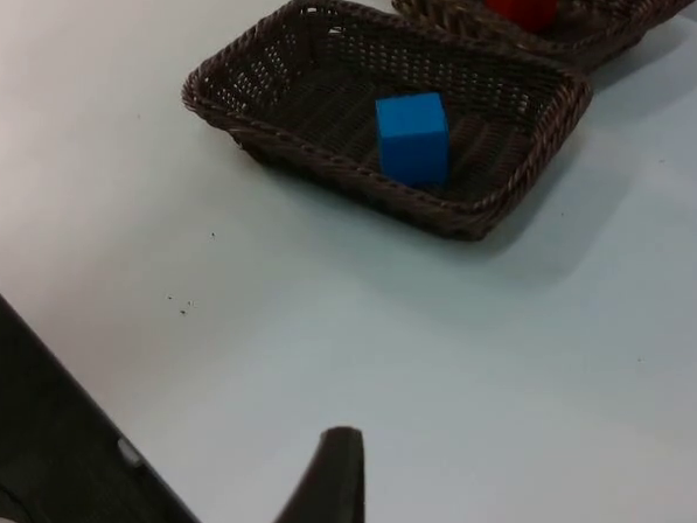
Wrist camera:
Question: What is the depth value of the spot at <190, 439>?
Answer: 43.7 centimetres or so.

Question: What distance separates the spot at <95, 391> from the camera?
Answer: Looks like 46.5 centimetres.

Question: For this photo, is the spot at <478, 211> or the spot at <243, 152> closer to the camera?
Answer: I'd say the spot at <478, 211>.

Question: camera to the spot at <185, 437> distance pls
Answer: About 43.9 centimetres.

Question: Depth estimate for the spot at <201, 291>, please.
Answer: I'd say 51.9 centimetres.

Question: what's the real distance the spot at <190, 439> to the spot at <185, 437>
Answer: It's about 0.4 centimetres.

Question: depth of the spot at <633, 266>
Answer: 51.2 centimetres, roughly.

